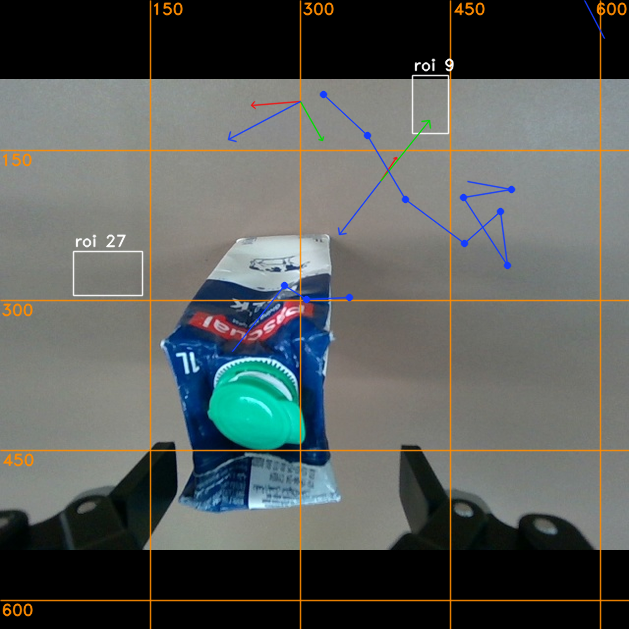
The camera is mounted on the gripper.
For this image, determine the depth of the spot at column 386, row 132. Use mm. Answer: 273mm
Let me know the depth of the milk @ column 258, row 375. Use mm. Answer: 129mm
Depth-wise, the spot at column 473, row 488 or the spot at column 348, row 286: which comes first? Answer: the spot at column 348, row 286
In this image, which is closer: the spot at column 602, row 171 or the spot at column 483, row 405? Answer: the spot at column 602, row 171
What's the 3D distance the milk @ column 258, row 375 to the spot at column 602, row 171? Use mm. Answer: 311mm
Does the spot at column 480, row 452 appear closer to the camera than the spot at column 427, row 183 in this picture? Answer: no
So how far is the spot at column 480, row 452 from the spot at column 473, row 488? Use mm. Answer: 51mm
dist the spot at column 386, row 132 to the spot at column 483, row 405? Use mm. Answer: 264mm
